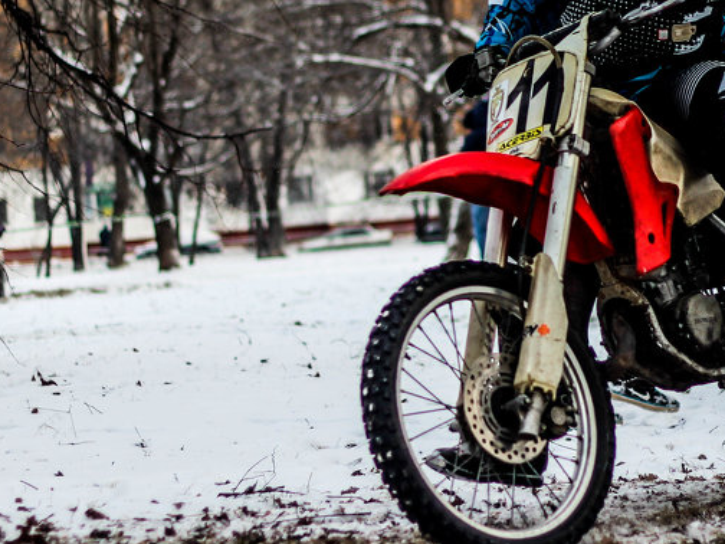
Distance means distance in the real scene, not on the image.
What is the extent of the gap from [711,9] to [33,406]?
430 centimetres

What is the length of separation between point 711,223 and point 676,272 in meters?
0.25

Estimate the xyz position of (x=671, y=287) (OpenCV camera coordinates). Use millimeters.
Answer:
(919, 45, 4336)

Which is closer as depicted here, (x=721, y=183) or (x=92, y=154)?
(x=721, y=183)

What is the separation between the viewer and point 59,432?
6.46m

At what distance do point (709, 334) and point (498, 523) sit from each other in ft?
3.18

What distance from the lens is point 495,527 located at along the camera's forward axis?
12.6 ft

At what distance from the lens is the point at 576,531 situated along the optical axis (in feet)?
12.8

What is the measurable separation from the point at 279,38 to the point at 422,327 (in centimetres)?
2614

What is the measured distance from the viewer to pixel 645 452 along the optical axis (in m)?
5.84

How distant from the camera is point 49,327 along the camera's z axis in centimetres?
1326

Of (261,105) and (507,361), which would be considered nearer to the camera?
(507,361)

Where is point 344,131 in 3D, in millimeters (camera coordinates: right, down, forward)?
(-462, -3636, 37837)

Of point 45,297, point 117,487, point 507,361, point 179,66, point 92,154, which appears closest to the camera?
point 507,361

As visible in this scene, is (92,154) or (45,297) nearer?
(45,297)

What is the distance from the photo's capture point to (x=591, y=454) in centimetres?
400

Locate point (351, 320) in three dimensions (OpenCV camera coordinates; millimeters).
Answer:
(-86, 397, 12295)

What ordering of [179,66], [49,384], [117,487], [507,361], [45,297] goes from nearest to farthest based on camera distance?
[507,361], [117,487], [49,384], [45,297], [179,66]

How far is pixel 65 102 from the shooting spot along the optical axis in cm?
820

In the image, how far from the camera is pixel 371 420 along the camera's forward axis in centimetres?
369

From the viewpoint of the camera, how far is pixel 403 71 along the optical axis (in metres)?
29.8

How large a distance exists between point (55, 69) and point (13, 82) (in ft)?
0.99

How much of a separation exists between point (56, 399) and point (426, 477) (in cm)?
420
